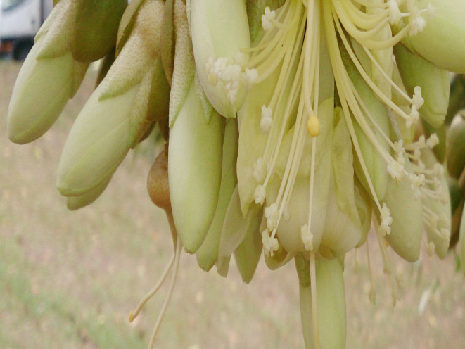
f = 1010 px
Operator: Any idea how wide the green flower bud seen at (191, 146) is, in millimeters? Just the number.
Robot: 10
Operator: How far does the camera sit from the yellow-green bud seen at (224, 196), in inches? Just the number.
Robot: 7.8
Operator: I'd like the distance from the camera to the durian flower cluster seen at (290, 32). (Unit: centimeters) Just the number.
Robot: 19.8
